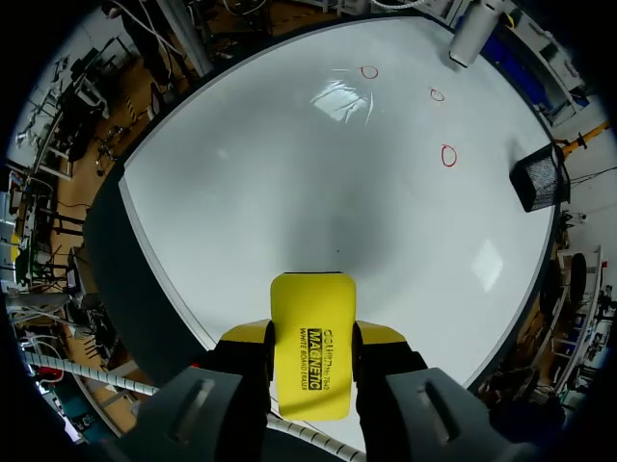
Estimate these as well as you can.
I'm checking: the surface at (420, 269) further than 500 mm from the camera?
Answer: nope
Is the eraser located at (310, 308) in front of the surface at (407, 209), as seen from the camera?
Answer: yep
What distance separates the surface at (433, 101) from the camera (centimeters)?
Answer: approximately 20.7 cm
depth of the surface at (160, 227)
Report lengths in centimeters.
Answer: approximately 19.0 cm
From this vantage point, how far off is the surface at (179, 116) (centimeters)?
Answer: approximately 20.7 cm
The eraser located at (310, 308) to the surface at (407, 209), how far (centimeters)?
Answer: approximately 14.6 cm
